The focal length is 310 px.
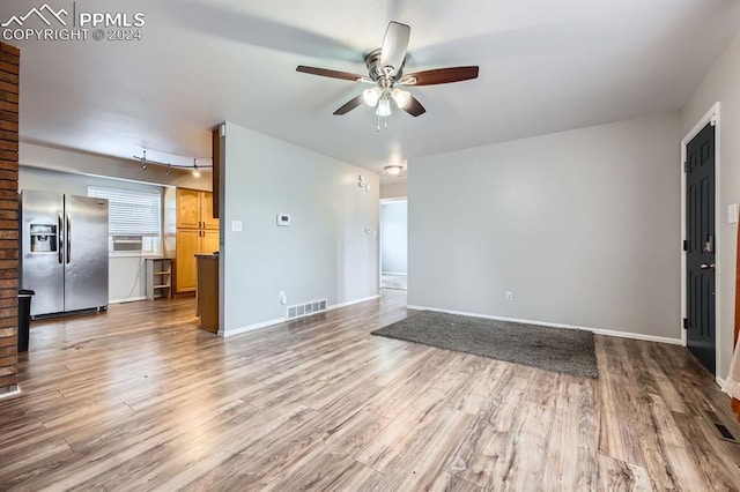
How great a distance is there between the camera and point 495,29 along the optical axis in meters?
2.08

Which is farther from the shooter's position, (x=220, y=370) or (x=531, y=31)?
(x=220, y=370)

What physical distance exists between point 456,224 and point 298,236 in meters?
2.47

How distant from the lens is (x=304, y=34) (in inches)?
83.9

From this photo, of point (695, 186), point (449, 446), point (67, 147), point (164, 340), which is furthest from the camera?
point (67, 147)

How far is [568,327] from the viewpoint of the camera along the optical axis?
13.0 ft

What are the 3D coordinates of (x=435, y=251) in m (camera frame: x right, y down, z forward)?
(1.08, 0.09, 5.05)

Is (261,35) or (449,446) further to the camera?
(261,35)

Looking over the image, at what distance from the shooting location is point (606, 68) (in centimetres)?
254

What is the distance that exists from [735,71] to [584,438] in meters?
2.75

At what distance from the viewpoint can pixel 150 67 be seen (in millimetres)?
2539

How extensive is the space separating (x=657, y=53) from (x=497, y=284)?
2.98m

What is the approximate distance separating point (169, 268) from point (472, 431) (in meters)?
6.71

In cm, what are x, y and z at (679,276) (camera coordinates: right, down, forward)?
(341, 34, 338)

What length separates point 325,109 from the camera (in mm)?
3318

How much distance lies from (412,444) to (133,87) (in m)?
3.74

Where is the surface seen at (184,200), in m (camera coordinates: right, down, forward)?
(-3.87, -0.95, 6.39)

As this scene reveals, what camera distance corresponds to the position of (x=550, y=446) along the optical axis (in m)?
1.69

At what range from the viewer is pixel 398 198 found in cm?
737

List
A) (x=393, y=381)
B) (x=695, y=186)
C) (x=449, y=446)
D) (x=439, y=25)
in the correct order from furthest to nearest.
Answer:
1. (x=695, y=186)
2. (x=393, y=381)
3. (x=439, y=25)
4. (x=449, y=446)

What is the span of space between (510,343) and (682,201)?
2395mm

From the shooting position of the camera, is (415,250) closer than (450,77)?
No

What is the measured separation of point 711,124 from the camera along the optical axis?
2.55m
